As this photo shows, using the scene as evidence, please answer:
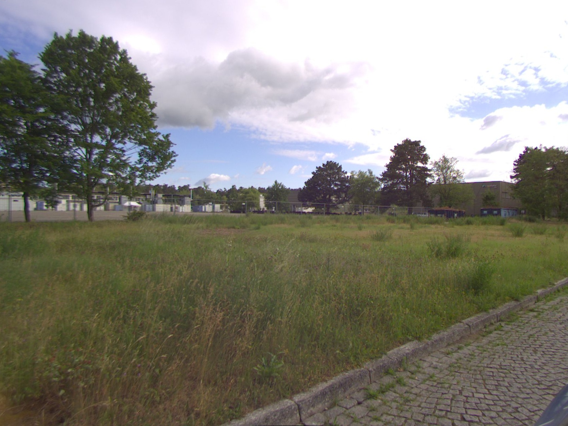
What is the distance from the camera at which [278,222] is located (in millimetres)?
28676

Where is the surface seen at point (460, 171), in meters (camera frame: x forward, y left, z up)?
(78.01, -39.89, 9.00)

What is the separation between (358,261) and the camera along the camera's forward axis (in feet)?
24.9

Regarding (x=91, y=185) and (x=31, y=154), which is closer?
(x=31, y=154)

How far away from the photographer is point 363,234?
1926 centimetres

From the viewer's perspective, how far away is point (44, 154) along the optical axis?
19.3m

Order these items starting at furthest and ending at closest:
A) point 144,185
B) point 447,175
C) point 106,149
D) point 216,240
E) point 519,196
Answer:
point 447,175, point 519,196, point 144,185, point 106,149, point 216,240

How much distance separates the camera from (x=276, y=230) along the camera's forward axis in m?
19.4

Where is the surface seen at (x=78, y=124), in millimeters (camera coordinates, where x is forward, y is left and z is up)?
(20623, 11809, 4923)

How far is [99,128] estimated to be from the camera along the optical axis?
2363 cm

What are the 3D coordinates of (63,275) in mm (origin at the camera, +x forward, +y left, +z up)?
(6068, 3697, -1013)

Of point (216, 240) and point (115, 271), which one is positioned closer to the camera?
point (115, 271)

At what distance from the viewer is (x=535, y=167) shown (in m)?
45.2

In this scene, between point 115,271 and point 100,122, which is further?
point 100,122

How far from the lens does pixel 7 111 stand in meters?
18.2

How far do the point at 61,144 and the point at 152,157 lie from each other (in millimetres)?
5348

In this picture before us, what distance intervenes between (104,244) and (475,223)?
99.6 feet

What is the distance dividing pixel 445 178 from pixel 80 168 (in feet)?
251

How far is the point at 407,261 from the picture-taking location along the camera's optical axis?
26.0 ft

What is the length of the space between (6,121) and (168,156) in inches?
341

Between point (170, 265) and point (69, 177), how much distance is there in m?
16.5

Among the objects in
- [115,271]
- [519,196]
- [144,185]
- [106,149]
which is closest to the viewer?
[115,271]

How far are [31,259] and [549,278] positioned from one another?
1021 cm
